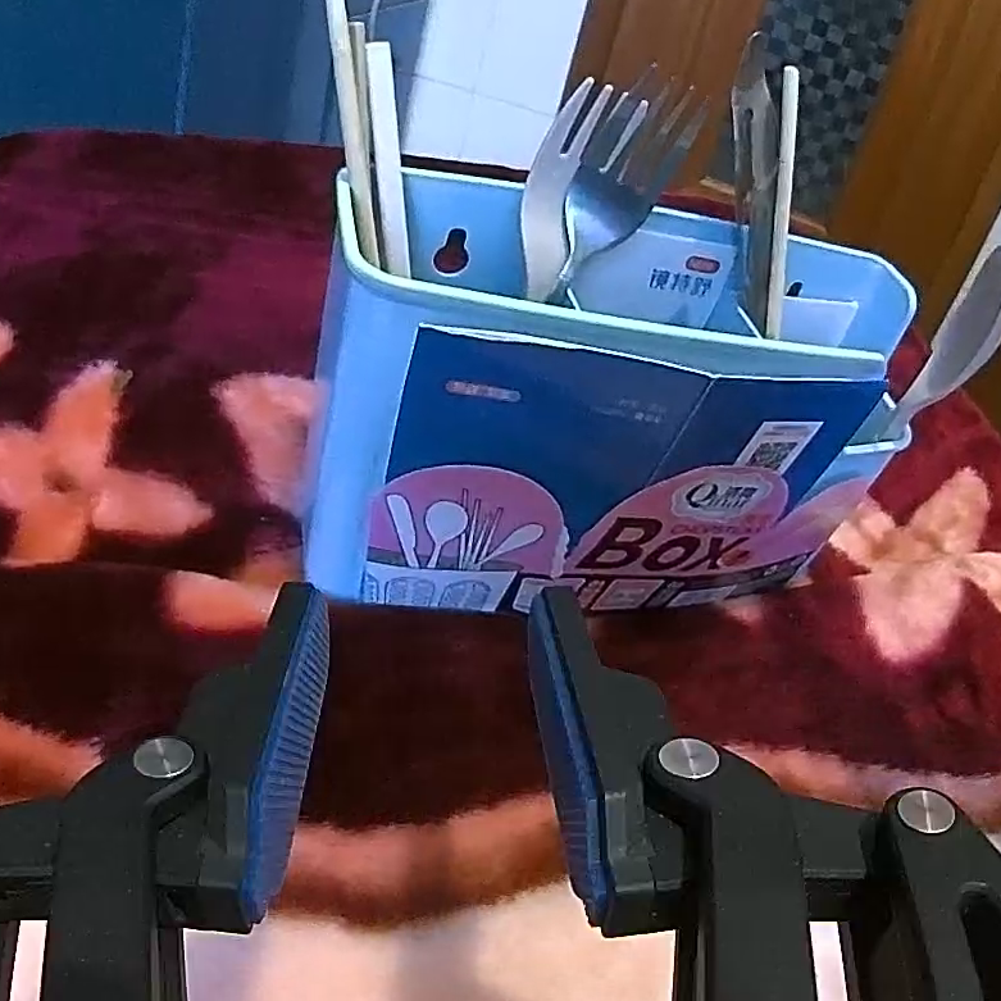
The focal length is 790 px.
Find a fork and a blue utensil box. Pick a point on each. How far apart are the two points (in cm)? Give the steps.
Fork: at (619, 176), depth ~ 20.8 cm
Blue utensil box: at (627, 447), depth ~ 18.2 cm
Gap across the image ~ 7.3 cm
Depth gap = 20.8 - 18.2 = 2.6 cm
Total distance = sqrt(gap across the image**2 + depth gap**2) = sqrt(7.3**2 + 2.6**2) = 7.7 cm
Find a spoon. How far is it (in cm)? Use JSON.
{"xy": [976, 321], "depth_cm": 20.1}
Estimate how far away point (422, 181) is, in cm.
21.0
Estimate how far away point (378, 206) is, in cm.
20.2
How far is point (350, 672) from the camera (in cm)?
21.1
